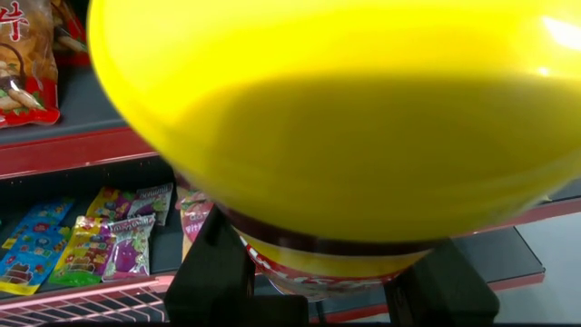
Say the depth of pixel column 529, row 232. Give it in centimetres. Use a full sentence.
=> Along the camera's viewing axis, pixel column 529, row 232 is 116.1cm out.
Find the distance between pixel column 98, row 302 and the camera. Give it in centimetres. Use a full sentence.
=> Pixel column 98, row 302 lies at roughly 66.4cm from the camera.
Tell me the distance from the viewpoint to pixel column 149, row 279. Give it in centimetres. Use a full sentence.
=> Pixel column 149, row 279 sits 63.5cm from the camera.
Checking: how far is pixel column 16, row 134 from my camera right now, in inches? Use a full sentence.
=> Pixel column 16, row 134 appears at a camera distance of 13.3in.
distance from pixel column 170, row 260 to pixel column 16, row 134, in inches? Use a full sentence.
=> A straight line from pixel column 170, row 260 to pixel column 16, row 134 would be 16.1in long.
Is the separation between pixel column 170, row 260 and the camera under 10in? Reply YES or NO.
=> NO
